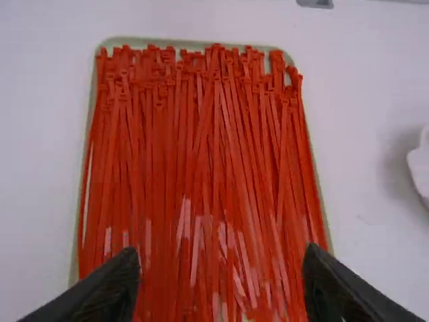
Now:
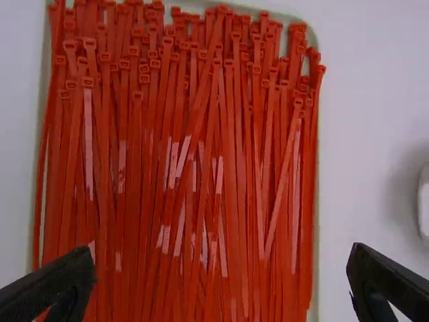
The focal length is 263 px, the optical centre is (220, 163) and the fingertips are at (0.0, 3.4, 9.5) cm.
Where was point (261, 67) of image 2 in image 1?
[251, 79]
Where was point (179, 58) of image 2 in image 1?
[188, 78]
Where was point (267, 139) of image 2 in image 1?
[264, 129]
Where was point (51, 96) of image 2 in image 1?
[96, 110]
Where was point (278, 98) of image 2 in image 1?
[268, 100]
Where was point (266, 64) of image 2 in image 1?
[255, 78]
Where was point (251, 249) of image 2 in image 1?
[264, 220]
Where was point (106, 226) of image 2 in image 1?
[137, 201]
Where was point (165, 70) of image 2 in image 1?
[178, 87]
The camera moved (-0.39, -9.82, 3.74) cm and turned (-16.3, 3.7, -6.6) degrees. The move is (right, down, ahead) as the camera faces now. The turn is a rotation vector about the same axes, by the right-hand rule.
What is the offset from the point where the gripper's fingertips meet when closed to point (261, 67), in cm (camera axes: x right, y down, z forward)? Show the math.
Same point in image 1: (251, 79)
Lens distortion: small
Corrected for the turn = (251, 79) rotated by (16.3, -3.7, 6.6) degrees = (253, -9)
Shift in y = -9 - 67 = -76 px
Pixels from centre = -9 - 163 = -172 px
Depth = (focal length · move down - pixels from centre · move ahead) / shift = (263 · (-9.82) - (-172) · 3.74) / (-76) = (-2582.66 - (-643.28)) / (-76) = -1939.38 / (-76) = 25.5 cm
Right of the camera = (x - centre x) · depth / focal length = (261 - 220) · 25.5 / 263 = 4.0 cm
Down from the camera = (y - centre y) · depth / focal length = (67 - 163) · 25.5 / 263 = -9.3 cm
Offset = (right, down, depth) - fingertips = (4.0, -9.3, 25.5) - (0.0, 3.4, 9.5) = (4.0, -12.7, 16.0) cm
If I closed now, would that point be between the fingertips? no
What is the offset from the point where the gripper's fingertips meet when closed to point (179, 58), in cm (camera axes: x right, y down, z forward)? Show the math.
Same point in image 1: (188, 78)
Lens distortion: small
Corrected for the turn = (188, 78) rotated by (16.3, -3.7, 6.6) degrees = (181, -22)
Shift in y = -22 - 58 = -80 px
Pixels from centre = -22 - 163 = -185 px
Depth = (focal length · move down - pixels from centre · move ahead) / shift = (263 · (-9.82) - (-185) · 3.74) / (-80) = (-2582.66 - (-691.9)) / (-80) = -1890.76 / (-80) = 23.6 cm
Right of the camera = (x - centre x) · depth / focal length = (179 - 220) · 23.6 / 263 = -3.7 cm
Down from the camera = (y - centre y) · depth / focal length = (58 - 163) · 23.6 / 263 = -9.4 cm
Offset = (right, down, depth) - fingertips = (-3.7, -9.4, 23.6) - (0.0, 3.4, 9.5) = (-3.7, -12.8, 14.1) cm
If I closed now, would that point be between the fingertips? no
